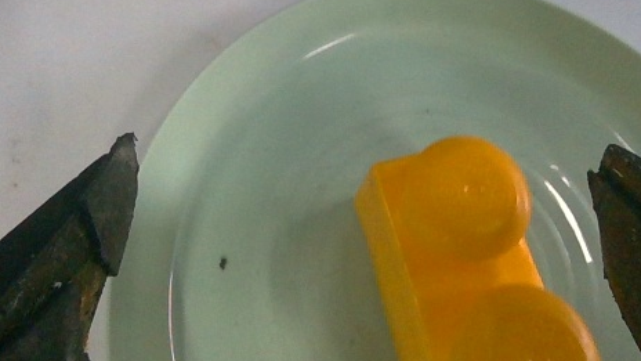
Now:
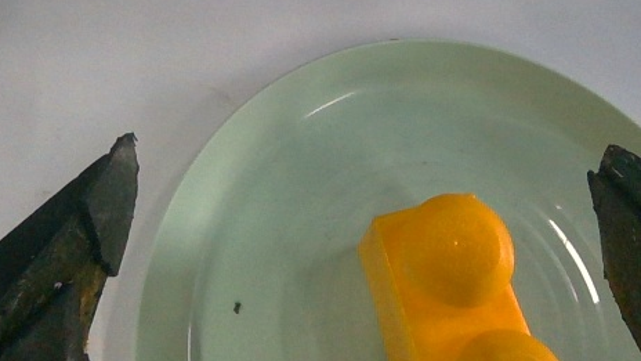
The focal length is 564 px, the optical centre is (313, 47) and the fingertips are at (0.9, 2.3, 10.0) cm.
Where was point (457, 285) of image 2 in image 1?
[467, 235]
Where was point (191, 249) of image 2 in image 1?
[172, 203]
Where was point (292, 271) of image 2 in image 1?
[283, 225]
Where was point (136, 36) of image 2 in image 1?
out of view
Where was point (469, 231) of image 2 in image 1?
[480, 176]
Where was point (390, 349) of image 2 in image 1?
[390, 307]
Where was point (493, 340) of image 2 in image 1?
[507, 296]
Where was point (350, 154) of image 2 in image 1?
[346, 100]
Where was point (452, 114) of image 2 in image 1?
[456, 58]
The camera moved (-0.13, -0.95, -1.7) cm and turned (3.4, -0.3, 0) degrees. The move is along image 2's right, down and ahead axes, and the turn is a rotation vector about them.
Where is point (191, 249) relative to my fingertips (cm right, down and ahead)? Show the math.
Same point in image 1: (172, 203)
Lens distortion: small
With the camera's turn undone = (172, 203) rotated by (-3.4, 0.3, 0) degrees = (173, 239)
Shift in x = 173 - 191 = -18 px
Pixels from centre = 173 - 313 = -140 px
Depth = (focal length × move right - pixels from centre × move ahead) / shift = (564 × (-0.13) - (-140) × (-1.7)) / (-18) = (-73.32 - 238) / (-18) = -311.32 / (-18) = 17.3 cm
Right of the camera = (x - centre x) × depth / focal length = (191 - 313) × 17.3 / 564 = -3.7 cm
Down from the camera = (y - centre y) × depth / focal length = (249 - 47) × 17.3 / 564 = 6.2 cm
Offset = (right, down, depth) - fingertips = (-3.7, 6.2, 17.3) - (0.9, 2.3, 10.0) = (-4.6, 3.9, 7.3) cm
Between the fingers? no
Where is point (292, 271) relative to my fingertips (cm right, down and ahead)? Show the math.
Same point in image 1: (283, 225)
Lens distortion: small
With the camera's turn undone = (283, 225) rotated by (-3.4, 0.3, 0) degrees = (285, 262)
Shift in y = 262 - 271 = -9 px, too small to triangulate
Depth ≈ 17.9 cm
Right of the camera = (x - centre x) × depth / focal length = (292 - 313) × 17.9 / 564 = -0.7 cm
Down from the camera = (y - centre y) × depth / focal length = (271 - 47) × 17.9 / 564 = 7.1 cm
Offset = (right, down, depth) - fingertips = (-0.7, 7.1, 17.9) - (0.9, 2.3, 10.0) = (-1.6, 4.8, 7.9) cm
Between the fingers? no
